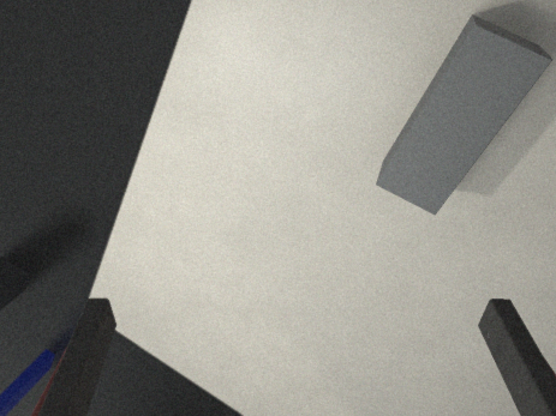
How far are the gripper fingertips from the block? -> 9.3 inches
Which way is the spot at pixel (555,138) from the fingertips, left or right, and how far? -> right: 8.4 inches
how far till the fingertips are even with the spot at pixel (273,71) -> 11.8 inches
